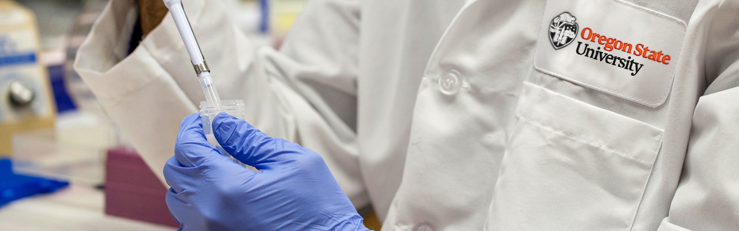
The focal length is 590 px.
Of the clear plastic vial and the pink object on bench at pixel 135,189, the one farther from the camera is the pink object on bench.
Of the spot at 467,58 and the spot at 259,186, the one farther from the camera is the spot at 467,58.
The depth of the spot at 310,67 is 64.9 cm.
